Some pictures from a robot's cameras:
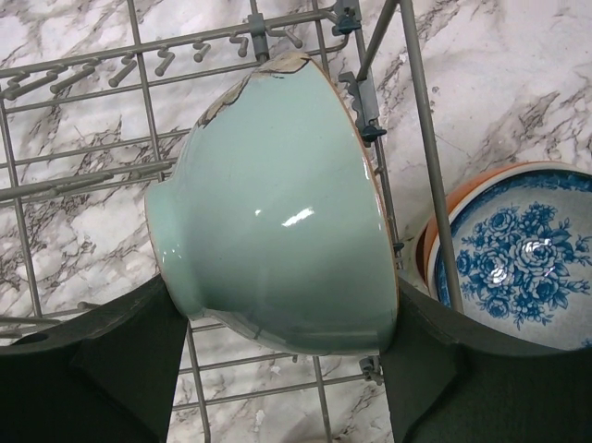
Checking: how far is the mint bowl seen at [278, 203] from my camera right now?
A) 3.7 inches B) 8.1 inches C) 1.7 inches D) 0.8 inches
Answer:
A)
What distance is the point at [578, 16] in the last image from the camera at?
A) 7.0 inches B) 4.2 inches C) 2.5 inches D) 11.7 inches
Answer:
D)
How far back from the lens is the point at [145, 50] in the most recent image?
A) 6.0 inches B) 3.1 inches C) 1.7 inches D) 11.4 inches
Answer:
D)
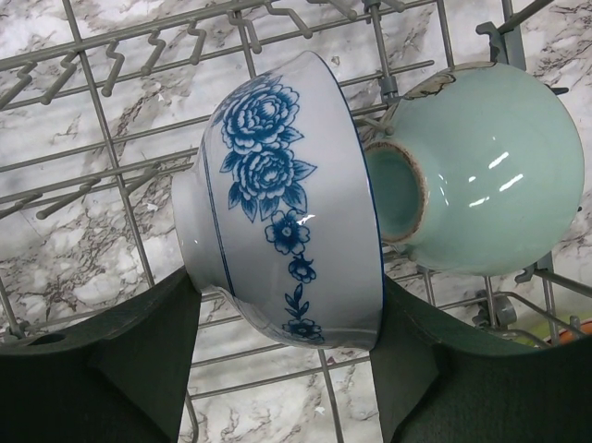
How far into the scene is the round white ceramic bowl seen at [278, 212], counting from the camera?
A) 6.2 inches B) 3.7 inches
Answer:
B)
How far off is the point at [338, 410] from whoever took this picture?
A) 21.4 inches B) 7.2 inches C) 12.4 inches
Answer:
C)
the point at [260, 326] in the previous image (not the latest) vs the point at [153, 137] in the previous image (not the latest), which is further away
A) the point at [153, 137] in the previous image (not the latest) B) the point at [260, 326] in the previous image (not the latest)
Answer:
A)
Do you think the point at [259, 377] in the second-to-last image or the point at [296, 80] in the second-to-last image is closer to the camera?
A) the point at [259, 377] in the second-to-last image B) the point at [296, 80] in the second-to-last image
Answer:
B)
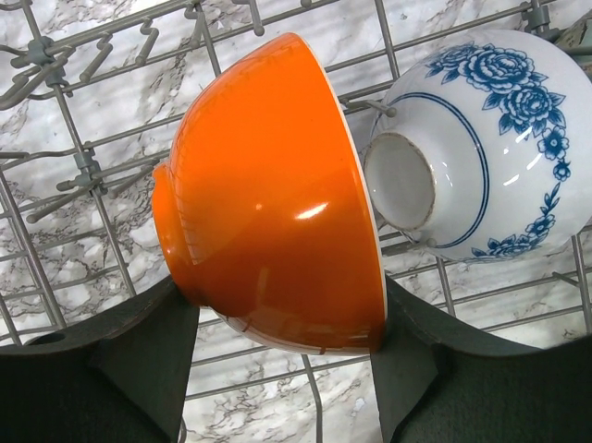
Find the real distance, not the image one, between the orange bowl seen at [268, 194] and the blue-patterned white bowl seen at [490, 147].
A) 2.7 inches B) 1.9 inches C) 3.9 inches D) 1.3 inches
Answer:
C)
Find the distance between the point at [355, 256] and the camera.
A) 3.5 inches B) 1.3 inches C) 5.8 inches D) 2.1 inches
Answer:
A)
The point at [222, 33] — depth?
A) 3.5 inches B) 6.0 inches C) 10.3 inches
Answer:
C)
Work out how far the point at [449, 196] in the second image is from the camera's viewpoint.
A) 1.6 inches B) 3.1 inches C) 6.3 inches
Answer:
C)
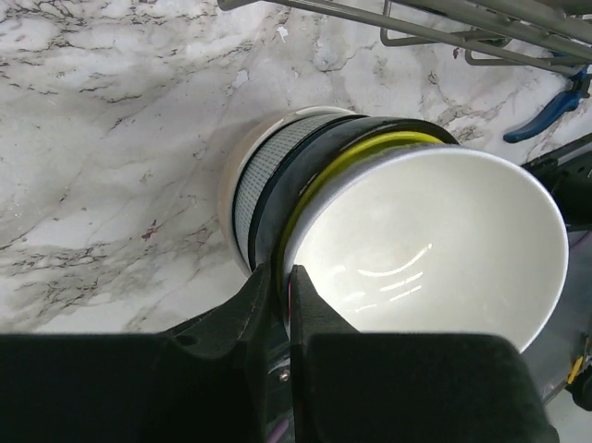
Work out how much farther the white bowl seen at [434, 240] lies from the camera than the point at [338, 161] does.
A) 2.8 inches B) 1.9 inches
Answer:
B)
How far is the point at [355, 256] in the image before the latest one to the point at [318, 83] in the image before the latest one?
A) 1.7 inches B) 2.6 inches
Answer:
A)
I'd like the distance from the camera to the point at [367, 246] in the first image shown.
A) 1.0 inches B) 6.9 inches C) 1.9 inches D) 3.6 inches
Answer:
D)
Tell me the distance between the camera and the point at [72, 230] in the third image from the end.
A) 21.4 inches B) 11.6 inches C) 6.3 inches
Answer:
B)
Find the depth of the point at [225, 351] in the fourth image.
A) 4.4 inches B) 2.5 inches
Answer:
B)
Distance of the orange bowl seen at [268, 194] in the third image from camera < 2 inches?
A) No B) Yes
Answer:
A)
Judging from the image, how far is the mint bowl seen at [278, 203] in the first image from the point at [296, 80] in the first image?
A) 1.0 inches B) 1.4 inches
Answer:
B)
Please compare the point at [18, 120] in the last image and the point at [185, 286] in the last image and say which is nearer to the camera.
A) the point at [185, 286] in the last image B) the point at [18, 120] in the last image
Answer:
B)
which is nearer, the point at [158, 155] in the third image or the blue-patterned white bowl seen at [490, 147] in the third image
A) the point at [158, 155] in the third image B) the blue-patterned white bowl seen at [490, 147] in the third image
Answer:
B)
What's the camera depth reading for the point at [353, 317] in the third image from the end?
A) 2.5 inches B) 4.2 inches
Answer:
B)
